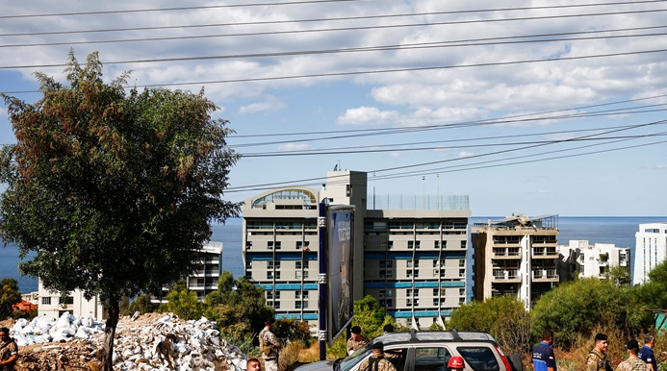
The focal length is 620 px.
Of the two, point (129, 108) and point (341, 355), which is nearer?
point (129, 108)

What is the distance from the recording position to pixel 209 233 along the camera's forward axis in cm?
1511

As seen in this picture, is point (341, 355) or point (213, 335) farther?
point (341, 355)

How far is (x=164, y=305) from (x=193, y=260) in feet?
182

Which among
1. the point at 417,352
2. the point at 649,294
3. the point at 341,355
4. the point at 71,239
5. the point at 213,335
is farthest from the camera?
the point at 649,294

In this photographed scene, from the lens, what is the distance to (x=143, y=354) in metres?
15.7

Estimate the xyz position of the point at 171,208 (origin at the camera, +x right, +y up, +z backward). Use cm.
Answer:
(-332, -48, -1332)

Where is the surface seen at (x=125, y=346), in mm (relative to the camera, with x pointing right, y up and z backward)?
(-5236, -4103, -16324)

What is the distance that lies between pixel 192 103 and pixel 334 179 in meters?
62.7

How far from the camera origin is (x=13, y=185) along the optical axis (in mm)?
13437

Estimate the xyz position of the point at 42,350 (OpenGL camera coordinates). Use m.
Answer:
(-7.22, -4.14, -16.29)

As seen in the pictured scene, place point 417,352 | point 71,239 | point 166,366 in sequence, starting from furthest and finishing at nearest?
point 166,366 > point 71,239 > point 417,352

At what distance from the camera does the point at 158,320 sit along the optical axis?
2255 centimetres

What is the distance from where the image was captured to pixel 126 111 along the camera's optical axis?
13262 mm

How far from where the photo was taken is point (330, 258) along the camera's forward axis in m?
14.9

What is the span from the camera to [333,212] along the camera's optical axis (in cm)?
1553

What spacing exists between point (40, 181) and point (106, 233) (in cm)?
166

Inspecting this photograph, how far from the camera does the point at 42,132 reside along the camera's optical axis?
497 inches

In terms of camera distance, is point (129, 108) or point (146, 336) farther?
point (146, 336)

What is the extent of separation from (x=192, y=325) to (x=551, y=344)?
499 inches

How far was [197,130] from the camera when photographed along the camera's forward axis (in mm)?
13892

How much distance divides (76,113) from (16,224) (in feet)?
8.27

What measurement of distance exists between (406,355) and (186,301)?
174 ft
